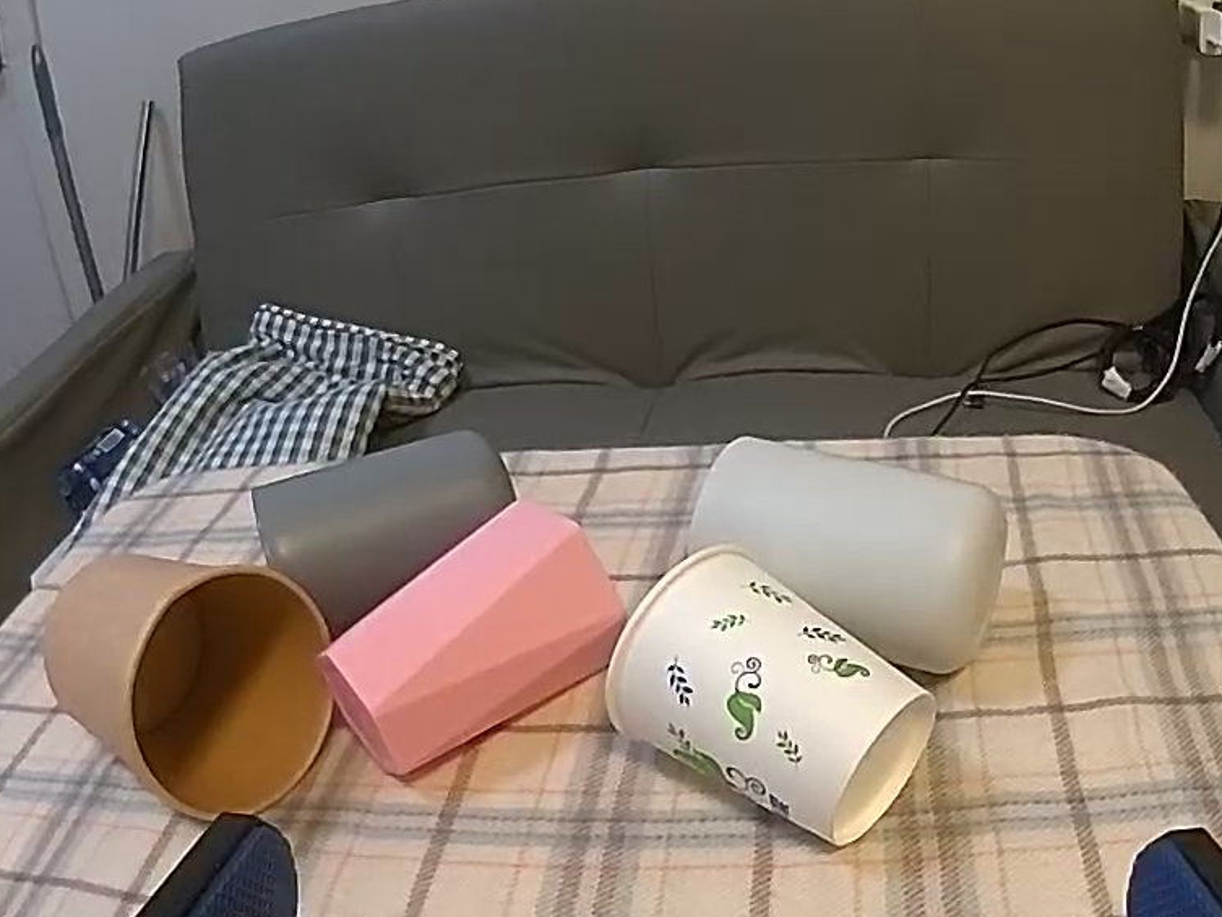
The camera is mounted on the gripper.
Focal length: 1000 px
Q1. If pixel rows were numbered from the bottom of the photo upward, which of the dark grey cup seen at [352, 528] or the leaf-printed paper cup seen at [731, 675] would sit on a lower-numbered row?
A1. The leaf-printed paper cup

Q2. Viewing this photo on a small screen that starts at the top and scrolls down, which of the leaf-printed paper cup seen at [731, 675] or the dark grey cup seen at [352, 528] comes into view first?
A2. The dark grey cup

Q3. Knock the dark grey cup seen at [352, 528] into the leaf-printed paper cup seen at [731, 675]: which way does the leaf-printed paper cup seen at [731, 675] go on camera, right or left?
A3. Right

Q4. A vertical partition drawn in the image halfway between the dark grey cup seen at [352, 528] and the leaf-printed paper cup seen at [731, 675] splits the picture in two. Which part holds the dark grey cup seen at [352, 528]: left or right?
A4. Left

